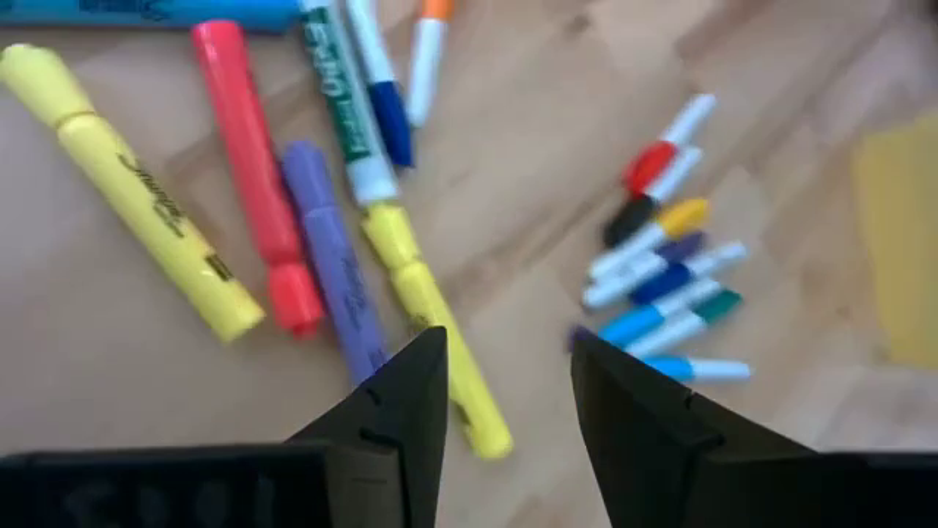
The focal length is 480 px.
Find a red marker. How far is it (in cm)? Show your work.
Location: (216, 35)
Endpoints: (236, 184), (279, 172)
Span in pixels = sqrt((279 - 236)**2 + (184 - 172)**2) = 45 px
Physical span ~ 1.6 cm
Distance from the camera = focal length * physical span / span in pixels = 480 * 1.6 / 45 = 17.1 cm
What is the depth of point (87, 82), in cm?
17.4
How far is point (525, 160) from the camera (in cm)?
24.1
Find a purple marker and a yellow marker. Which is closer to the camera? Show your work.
Purple marker: pixel (333, 258), depth ~ 19.0 cm
Yellow marker: pixel (34, 72), depth ~ 15.7 cm
Depths: 15.7 < 19.0
Closer: yellow marker
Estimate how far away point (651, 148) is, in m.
0.265
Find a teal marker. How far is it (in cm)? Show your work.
Location: (370, 169)
Endpoints: (329, 105), (365, 93)
Span in pixels = sqrt((365 - 329)**2 + (105 - 93)**2) = 38 px
Physical span ~ 1.6 cm
Distance from the camera = focal length * physical span / span in pixels = 480 * 1.6 / 38 = 20.2 cm
